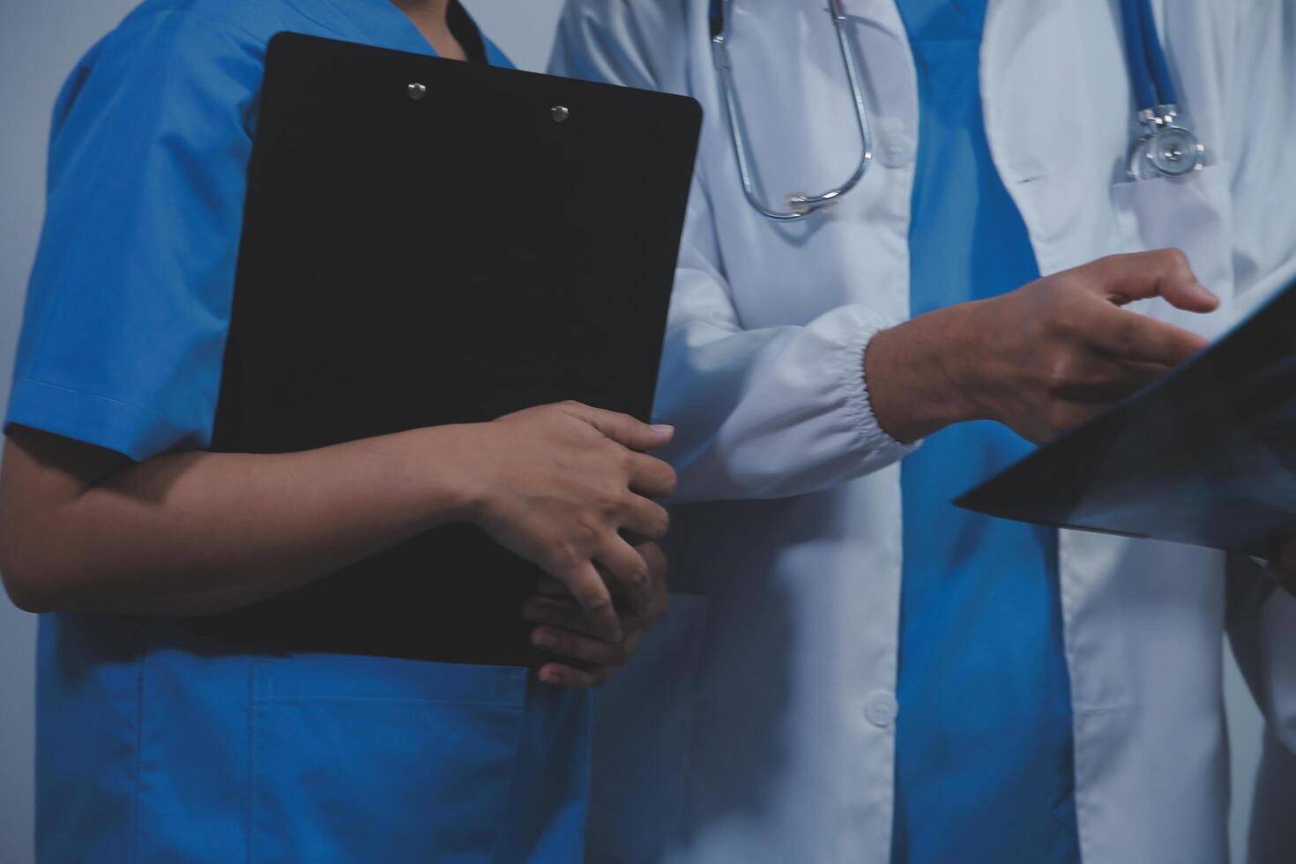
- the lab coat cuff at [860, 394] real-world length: 8.5 centimetres.
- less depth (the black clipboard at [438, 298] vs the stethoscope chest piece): The black clipboard.
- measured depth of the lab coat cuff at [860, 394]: 98.8 centimetres.
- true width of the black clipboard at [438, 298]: 21.2 centimetres.
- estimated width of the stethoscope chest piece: 4.3 centimetres.
